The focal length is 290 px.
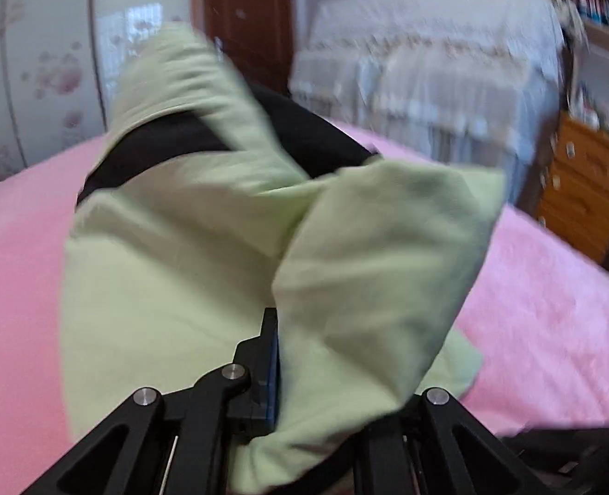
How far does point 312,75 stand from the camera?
4.959ft

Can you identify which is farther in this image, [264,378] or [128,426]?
[264,378]

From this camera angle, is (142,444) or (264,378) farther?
(264,378)

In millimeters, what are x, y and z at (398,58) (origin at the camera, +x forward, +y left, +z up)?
(991, -423, 816)

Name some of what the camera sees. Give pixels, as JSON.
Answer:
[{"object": "green-and-black garment", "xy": [176, 256]}]

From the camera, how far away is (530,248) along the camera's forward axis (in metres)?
0.306

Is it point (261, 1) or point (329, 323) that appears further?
point (261, 1)

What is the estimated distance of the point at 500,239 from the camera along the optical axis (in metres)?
0.322

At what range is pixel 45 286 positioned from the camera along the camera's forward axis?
0.256 metres

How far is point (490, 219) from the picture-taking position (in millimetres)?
74

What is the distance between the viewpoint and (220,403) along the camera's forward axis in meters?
0.064

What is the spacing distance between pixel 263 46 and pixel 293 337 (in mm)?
2995

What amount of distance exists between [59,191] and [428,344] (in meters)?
0.820

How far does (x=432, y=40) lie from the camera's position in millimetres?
870

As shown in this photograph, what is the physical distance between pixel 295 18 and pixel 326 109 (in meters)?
1.702

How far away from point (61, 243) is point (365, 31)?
1584 mm

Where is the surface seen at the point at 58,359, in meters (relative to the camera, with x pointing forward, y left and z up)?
(0.179, 0.232, -0.109)

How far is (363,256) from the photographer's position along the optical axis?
0.273ft
